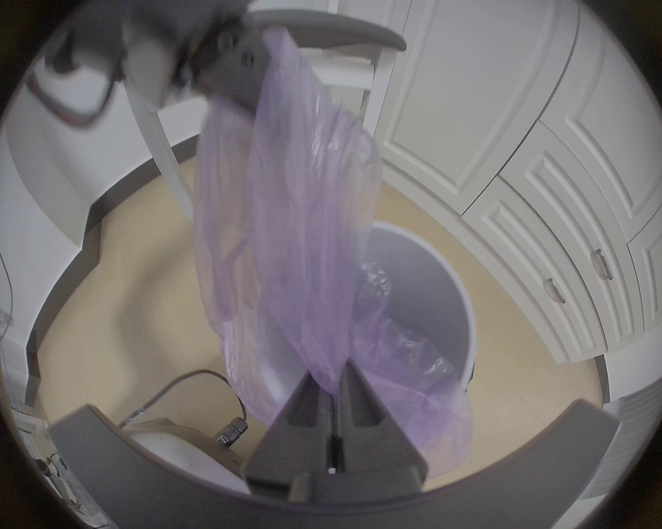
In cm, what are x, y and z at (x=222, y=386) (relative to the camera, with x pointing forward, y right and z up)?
(28.1, -21.7, -24.3)

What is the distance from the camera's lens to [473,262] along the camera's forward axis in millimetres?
511

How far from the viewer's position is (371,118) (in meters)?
0.229

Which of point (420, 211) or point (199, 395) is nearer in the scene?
point (199, 395)

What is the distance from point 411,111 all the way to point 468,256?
19.77 inches

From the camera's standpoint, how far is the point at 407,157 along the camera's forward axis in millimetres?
505

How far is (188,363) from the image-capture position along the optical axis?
287mm

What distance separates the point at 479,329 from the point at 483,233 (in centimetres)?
29.1

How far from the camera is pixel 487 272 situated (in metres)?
0.498

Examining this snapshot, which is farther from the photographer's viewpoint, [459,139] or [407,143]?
[407,143]

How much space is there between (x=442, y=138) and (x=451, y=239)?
329 mm

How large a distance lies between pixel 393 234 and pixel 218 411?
44.6 centimetres

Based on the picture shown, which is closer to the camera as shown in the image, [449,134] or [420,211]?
[449,134]

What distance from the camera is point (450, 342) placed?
17.3cm

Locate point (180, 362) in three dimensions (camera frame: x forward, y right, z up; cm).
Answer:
(28.6, -32.6, -21.0)

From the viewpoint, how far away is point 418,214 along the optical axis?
0.578m

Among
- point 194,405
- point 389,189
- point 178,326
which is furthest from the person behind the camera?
point 389,189

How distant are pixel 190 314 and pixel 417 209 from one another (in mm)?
750

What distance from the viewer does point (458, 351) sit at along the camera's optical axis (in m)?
0.157

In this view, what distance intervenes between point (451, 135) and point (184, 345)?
2.767ft

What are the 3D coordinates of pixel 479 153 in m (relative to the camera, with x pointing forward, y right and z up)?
(0.331, 0.390, 0.295)

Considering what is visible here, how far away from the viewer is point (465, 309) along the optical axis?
170 millimetres

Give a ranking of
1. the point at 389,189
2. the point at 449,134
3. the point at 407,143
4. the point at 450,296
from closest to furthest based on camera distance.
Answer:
the point at 450,296 < the point at 449,134 < the point at 407,143 < the point at 389,189
